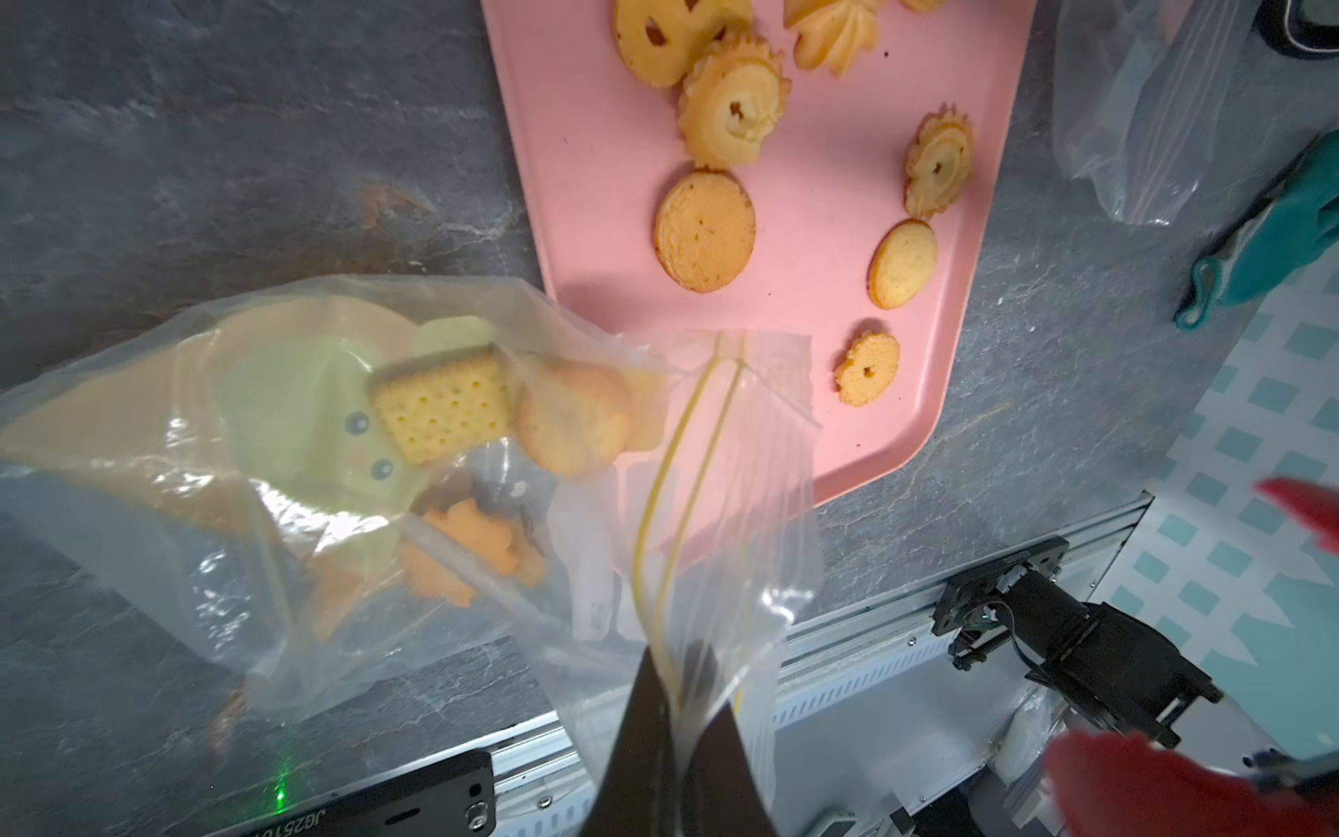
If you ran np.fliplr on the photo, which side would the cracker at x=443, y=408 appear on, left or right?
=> right
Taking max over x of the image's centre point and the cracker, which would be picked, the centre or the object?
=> the centre
